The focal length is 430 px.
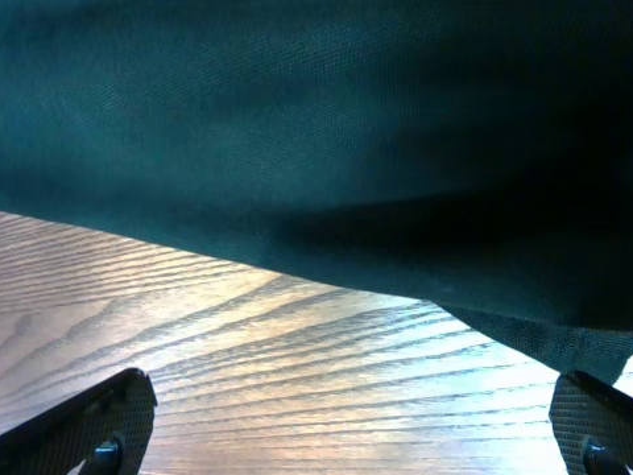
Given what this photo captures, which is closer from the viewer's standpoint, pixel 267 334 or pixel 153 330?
pixel 267 334

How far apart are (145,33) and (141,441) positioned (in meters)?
0.121

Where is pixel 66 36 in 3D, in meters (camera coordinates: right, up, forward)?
(-0.087, 0.070, 0.155)

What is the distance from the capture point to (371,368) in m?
0.169

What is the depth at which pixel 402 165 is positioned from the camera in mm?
126

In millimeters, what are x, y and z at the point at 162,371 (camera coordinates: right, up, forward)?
(-77, -68, 223)

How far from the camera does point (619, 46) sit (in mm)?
94

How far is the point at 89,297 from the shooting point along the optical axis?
0.725ft

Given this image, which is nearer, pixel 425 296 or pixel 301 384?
pixel 425 296

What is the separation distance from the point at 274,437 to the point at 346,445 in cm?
3.8

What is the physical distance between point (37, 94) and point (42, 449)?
0.148m

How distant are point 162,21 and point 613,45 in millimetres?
129

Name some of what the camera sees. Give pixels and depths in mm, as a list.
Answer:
- fabric (356, 131): 128 mm

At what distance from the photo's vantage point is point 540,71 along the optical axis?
0.339ft

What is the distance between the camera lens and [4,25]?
0.166 meters

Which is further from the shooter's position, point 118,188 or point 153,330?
point 153,330

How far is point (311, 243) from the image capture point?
0.473ft

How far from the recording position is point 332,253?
140 millimetres
